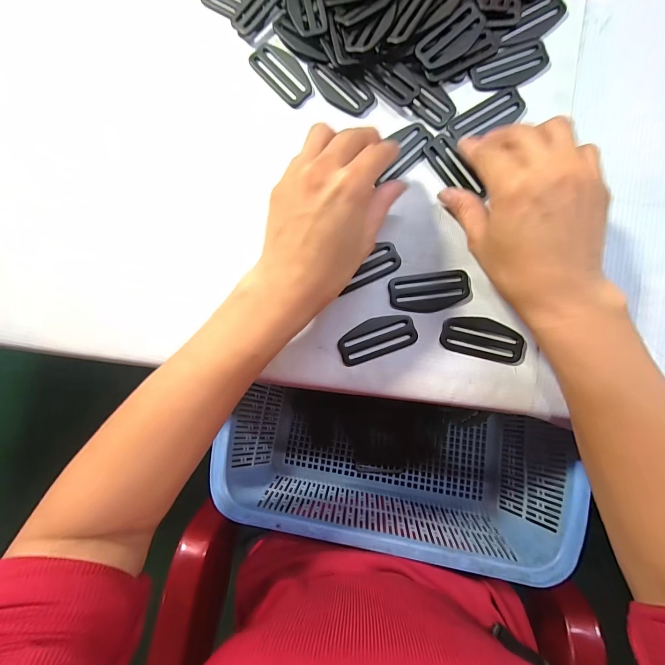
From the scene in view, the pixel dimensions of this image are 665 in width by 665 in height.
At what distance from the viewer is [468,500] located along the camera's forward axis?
40.6 cm

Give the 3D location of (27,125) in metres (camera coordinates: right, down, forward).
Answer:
(-0.601, -0.408, 0.668)

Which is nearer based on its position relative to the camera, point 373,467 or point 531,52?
point 531,52

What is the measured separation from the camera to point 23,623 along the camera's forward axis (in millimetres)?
158

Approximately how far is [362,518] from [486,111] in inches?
15.13

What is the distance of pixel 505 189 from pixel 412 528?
0.319 meters

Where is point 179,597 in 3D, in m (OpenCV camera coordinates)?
(-0.173, 0.299, 0.382)

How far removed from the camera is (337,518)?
1.125 feet

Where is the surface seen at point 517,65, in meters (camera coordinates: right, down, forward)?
(0.144, -0.207, 0.263)

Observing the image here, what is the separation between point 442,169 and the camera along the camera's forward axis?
26.0 cm

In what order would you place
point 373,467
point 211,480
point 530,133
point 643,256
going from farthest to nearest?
1. point 373,467
2. point 211,480
3. point 643,256
4. point 530,133

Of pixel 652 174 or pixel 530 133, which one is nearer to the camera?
pixel 530 133

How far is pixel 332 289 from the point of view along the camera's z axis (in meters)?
0.203

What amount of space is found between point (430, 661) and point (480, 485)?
10.78 inches

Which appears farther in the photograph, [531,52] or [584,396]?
[531,52]

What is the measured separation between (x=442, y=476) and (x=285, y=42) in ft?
1.544

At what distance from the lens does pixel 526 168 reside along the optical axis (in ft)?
0.622

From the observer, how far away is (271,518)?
0.331 metres

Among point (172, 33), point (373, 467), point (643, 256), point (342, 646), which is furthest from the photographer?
point (172, 33)

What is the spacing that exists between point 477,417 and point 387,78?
0.375 m

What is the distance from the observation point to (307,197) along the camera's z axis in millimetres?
189

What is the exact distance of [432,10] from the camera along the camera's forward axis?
0.846 ft

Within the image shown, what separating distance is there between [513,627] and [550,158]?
0.400 meters
